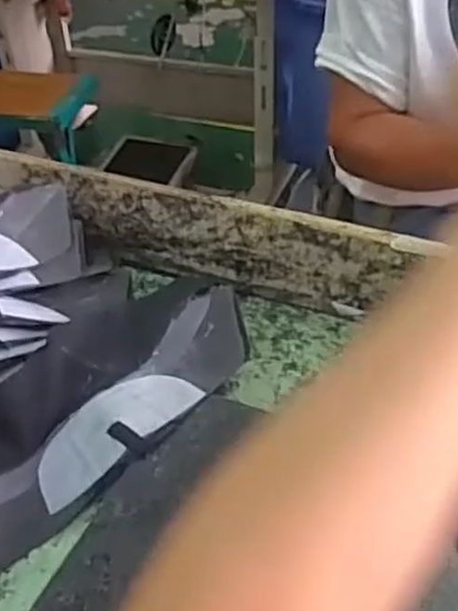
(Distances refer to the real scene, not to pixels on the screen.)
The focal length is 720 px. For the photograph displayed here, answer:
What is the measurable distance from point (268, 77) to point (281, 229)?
1273 mm

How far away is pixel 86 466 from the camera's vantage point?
0.558m

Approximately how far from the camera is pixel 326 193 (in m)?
1.192

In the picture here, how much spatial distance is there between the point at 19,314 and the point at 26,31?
6.185 feet

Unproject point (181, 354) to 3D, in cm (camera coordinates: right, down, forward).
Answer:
(-4.2, 4.5, 63.1)

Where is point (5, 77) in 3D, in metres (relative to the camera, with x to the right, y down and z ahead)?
(-0.571, -0.570, 1.858)

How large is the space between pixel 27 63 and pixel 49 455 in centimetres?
199.6

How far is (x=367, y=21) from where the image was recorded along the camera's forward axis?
901 millimetres

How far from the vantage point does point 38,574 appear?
51.8 centimetres

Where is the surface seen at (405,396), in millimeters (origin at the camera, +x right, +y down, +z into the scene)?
(59, 32, 249)

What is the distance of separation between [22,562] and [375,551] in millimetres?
366

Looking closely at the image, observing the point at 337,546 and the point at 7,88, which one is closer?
the point at 337,546

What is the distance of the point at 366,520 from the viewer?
237 mm

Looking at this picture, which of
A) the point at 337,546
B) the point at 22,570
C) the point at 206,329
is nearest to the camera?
the point at 337,546

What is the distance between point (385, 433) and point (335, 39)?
0.791 meters

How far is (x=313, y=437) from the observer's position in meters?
0.240

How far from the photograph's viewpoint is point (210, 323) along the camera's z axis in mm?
647

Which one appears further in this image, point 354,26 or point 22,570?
point 354,26

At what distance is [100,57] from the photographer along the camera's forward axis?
250.6 centimetres

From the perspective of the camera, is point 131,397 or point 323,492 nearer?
point 323,492

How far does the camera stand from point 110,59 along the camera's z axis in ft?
8.173

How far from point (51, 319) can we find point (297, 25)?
4.120 feet

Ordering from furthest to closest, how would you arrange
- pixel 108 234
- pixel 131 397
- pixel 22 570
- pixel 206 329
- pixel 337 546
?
pixel 108 234
pixel 206 329
pixel 131 397
pixel 22 570
pixel 337 546
